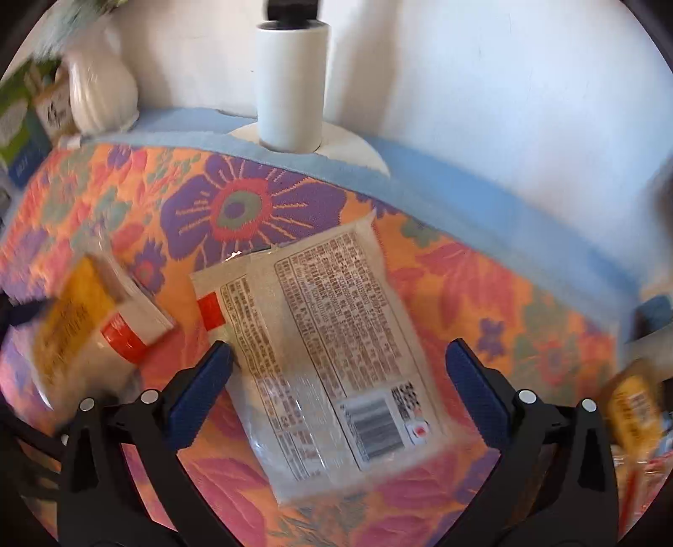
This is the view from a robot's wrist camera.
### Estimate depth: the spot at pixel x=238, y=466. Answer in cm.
9.6 cm

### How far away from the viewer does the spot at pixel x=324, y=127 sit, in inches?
7.2 in

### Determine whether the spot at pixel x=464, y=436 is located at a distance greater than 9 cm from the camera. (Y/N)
Y

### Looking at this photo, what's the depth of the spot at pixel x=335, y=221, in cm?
13.7 cm

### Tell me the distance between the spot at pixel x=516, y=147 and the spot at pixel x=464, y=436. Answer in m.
0.239 m

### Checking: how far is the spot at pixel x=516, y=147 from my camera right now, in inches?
7.1 in

